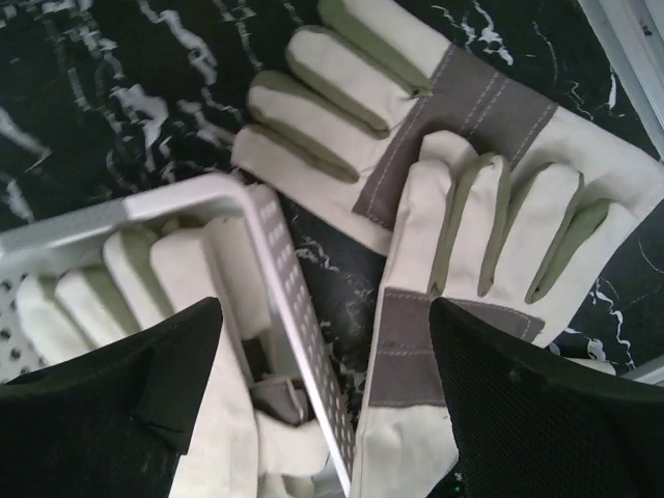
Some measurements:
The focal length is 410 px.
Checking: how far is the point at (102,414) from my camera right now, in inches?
2.8
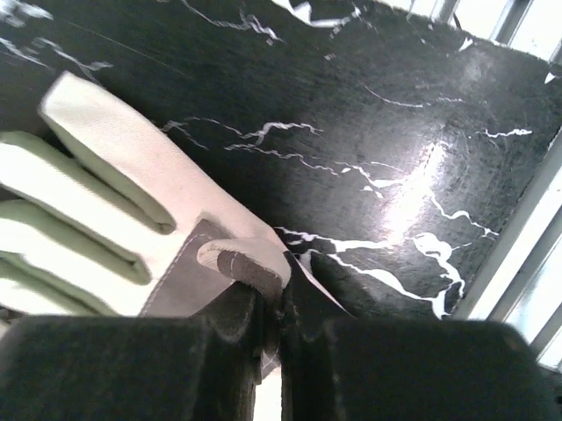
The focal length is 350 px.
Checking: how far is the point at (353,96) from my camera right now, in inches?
6.0
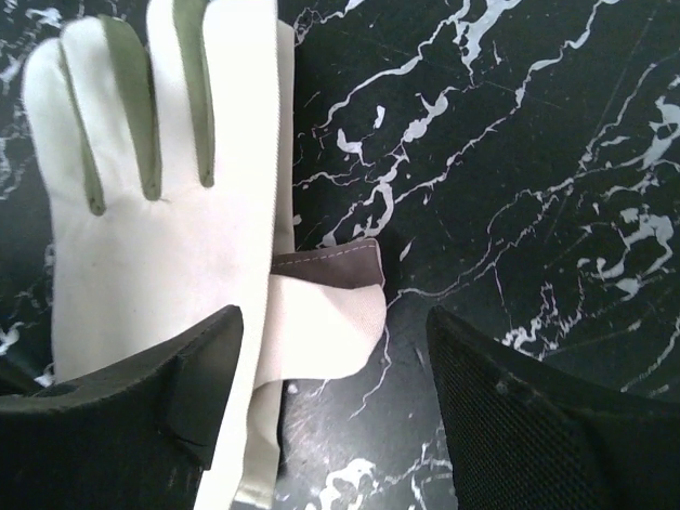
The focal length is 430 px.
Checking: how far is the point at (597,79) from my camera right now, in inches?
7.9
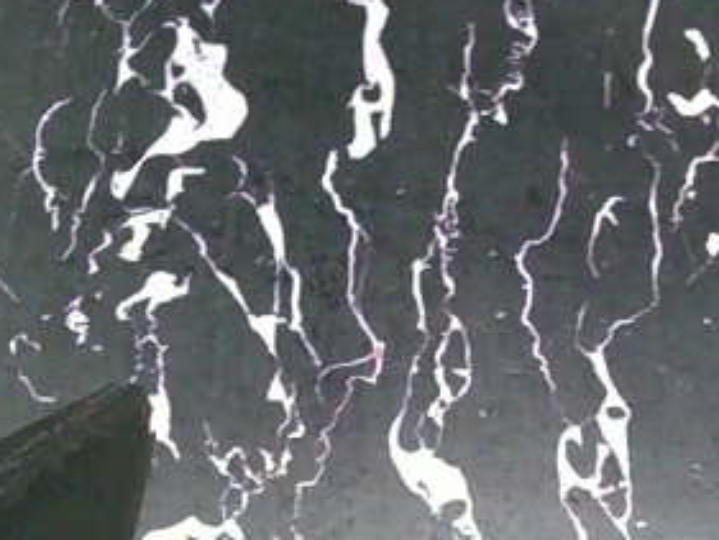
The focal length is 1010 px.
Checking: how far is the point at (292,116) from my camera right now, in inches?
12.7
